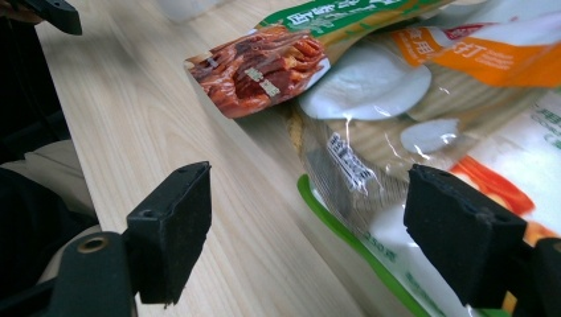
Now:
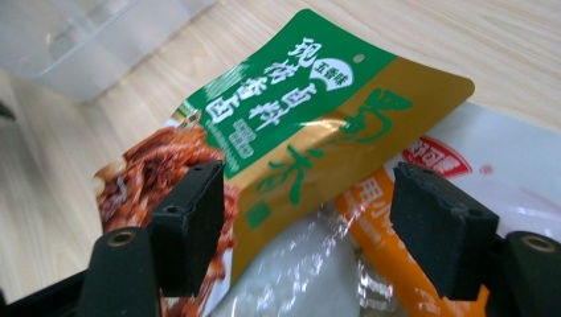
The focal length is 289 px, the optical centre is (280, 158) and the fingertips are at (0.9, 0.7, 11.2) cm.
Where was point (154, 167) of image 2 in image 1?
[245, 43]
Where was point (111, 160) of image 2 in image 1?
[199, 53]
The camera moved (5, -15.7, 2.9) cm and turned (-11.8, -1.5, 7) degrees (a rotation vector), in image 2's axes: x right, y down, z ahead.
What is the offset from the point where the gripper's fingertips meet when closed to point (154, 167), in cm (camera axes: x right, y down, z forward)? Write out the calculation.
Same point in image 1: (245, 43)
Lens distortion: small
Corrected for the turn = (245, 43) rotated by (11.8, 1.5, -7) degrees = (230, -27)
Shift in y = -27 - 167 = -194 px
Pixels from centre = -27 - 158 = -185 px
Depth = (focal length * move down - pixels from centre * move ahead) / shift = (289 * (-15.7) - (-185) * 2.9) / (-194) = (-4537.3 - (-536.5)) / (-194) = -4000.8 / (-194) = 20.6 cm
Right of the camera = (x - centre x) * depth / focal length = (154 - 280) * 20.6 / 289 = -9.0 cm
Down from the camera = (y - centre y) * depth / focal length = (167 - 158) * 20.6 / 289 = 0.6 cm
From the fingertips = (right, down, depth) - fingertips = (-9.0, 0.6, 20.6) - (0.9, 0.7, 11.2) = (-9.9, -0.1, 9.4) cm
Would closing now pinch that exact spot? no
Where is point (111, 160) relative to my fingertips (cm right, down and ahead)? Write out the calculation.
Same point in image 1: (199, 53)
Lens distortion: small
Corrected for the turn = (199, 53) rotated by (11.8, 1.5, -7) degrees = (182, -8)
Shift in y = -8 - 160 = -168 px
Pixels from centre = -8 - 158 = -166 px
Depth = (focal length * move down - pixels from centre * move ahead) / shift = (289 * (-15.7) - (-166) * 2.9) / (-168) = (-4537.3 - (-481.4)) / (-168) = -4055.9 / (-168) = 24.1 cm
Right of the camera = (x - centre x) * depth / focal length = (111 - 280) * 24.1 / 289 = -14.1 cm
Down from the camera = (y - centre y) * depth / focal length = (160 - 158) * 24.1 / 289 = 0.2 cm
From the fingertips = (right, down, depth) - fingertips = (-14.1, 0.2, 24.1) - (0.9, 0.7, 11.2) = (-15.0, -0.5, 12.9) cm
Would closing now pinch that exact spot? no
